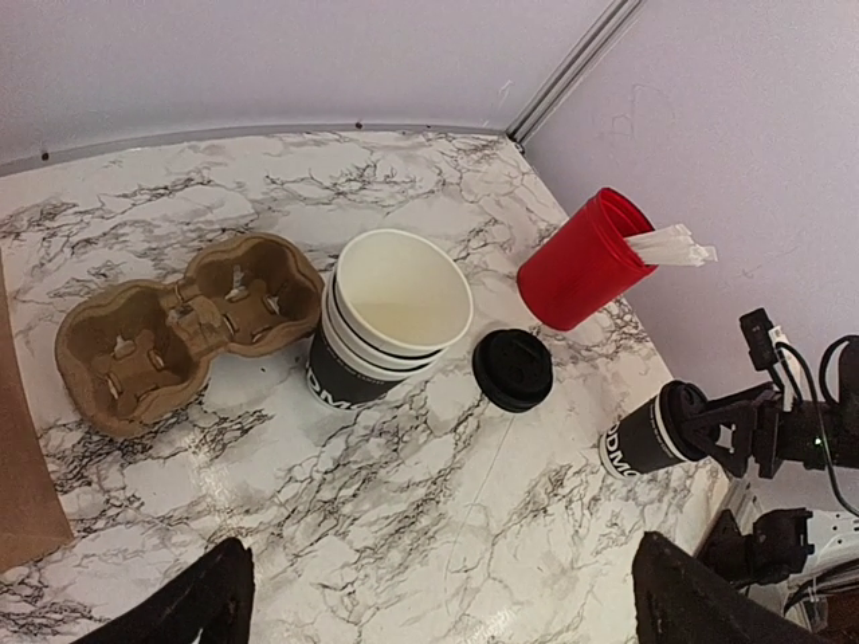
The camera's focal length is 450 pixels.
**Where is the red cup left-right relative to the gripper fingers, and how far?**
Right: 15.8 cm

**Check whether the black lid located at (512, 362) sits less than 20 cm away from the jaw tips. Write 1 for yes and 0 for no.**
0

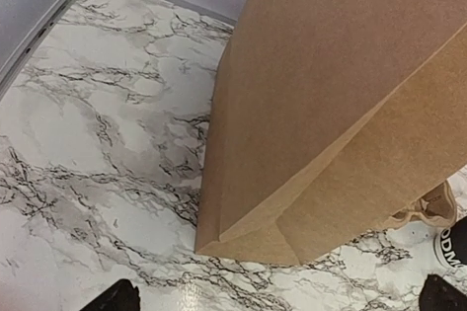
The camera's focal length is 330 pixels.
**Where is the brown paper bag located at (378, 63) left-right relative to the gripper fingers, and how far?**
Right: 4.2 cm

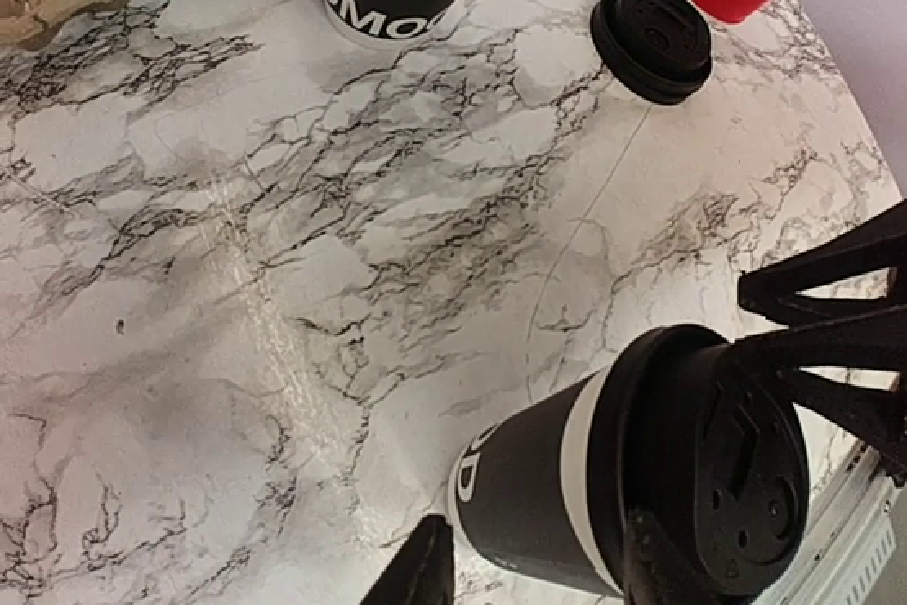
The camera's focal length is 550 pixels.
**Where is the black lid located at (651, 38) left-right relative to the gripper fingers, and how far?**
Right: 7.3 cm

